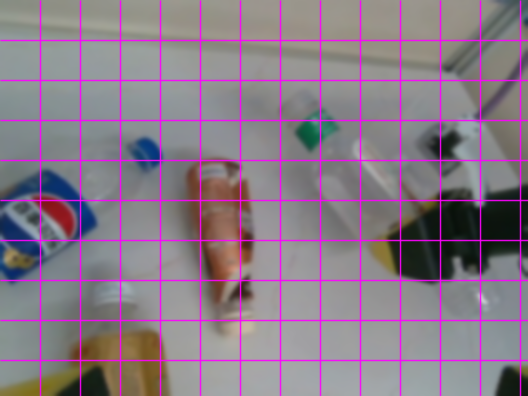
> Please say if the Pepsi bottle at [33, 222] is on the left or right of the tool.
left
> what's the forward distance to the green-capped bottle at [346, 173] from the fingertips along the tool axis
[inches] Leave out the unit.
11.7
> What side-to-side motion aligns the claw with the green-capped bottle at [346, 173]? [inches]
right 1.8
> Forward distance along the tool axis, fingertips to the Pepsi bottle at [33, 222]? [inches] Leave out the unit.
7.7
